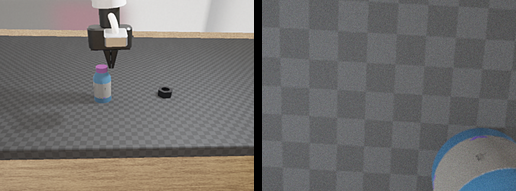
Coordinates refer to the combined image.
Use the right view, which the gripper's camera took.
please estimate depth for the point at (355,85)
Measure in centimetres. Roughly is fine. ~18 cm
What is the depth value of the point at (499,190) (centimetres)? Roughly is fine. ~11 cm
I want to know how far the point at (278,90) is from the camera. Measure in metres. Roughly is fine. ~0.18 m
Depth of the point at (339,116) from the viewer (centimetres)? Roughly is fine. ~18 cm
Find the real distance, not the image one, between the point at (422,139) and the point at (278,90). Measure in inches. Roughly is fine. ~3 in
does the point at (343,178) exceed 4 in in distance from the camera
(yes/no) yes
